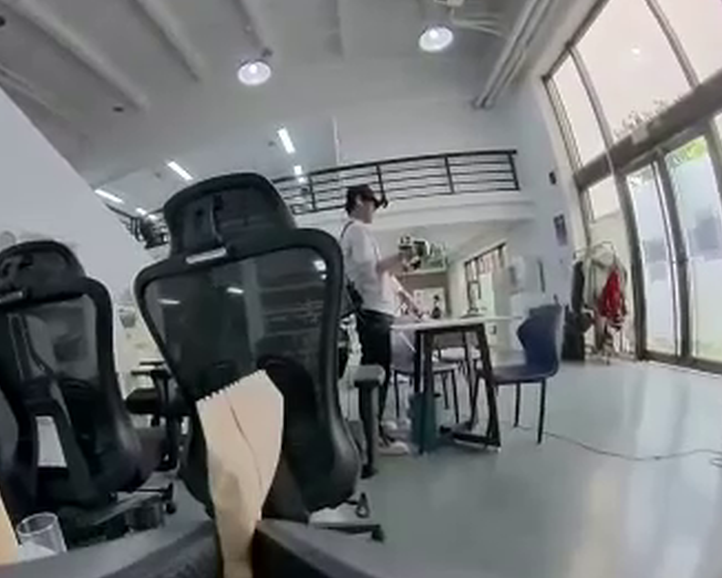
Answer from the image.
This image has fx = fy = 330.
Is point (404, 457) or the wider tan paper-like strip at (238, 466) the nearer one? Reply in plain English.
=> Of the wider tan paper-like strip at (238, 466) and point (404, 457), the one nearer the lens is the wider tan paper-like strip at (238, 466).
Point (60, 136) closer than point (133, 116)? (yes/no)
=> yes
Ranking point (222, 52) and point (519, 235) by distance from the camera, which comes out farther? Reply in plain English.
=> Between point (222, 52) and point (519, 235), the greater distance from the camera belongs to point (519, 235).
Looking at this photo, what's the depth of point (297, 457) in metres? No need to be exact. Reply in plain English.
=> The range from the camera to point (297, 457) is 0.7 m.
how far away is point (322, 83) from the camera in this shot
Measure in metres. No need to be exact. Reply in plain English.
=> The range from the camera to point (322, 83) is 5.6 m.
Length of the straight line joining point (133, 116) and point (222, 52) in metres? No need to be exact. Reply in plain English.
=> The straight-line distance between point (133, 116) and point (222, 52) is 2.0 m.
